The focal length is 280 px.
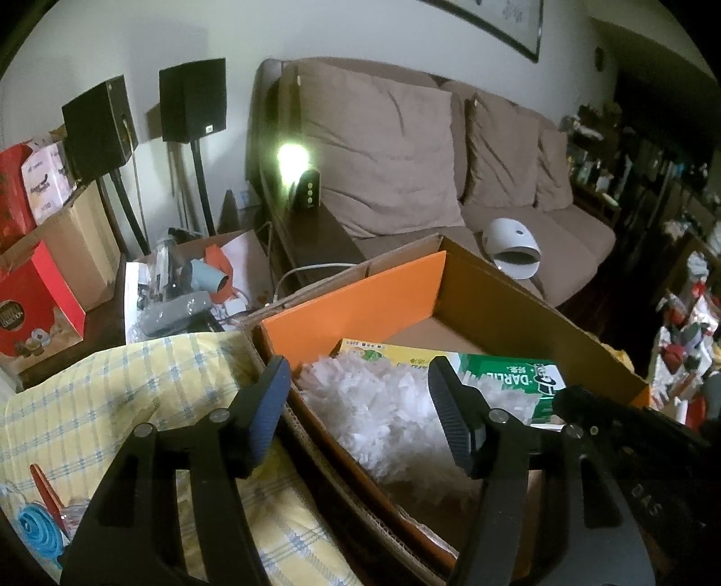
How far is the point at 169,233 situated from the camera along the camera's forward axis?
742 mm

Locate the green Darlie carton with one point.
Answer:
[509,383]

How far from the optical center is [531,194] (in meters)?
1.130

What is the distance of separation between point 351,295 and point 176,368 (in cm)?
18.5

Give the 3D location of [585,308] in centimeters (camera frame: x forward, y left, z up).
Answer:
(134.4, -145.8, -11.8)

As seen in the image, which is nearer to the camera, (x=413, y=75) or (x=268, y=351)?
(x=268, y=351)

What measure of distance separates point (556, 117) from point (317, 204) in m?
2.305

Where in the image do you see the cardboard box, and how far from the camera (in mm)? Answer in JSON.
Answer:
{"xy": [517, 310], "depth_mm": 269}

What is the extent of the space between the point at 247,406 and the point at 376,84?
860 mm

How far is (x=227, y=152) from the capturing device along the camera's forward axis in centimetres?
78.3

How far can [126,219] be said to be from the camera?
0.641 m

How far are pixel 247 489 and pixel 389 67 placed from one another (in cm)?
107.9

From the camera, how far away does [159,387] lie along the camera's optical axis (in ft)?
0.655

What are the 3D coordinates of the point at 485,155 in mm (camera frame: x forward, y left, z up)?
(931, -504, 532)

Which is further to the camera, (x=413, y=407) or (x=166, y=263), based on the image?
(x=166, y=263)

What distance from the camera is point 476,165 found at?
939 millimetres

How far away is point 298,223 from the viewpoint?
46.8 centimetres

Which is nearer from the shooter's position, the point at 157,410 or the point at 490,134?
the point at 157,410

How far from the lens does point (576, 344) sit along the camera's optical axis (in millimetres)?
217
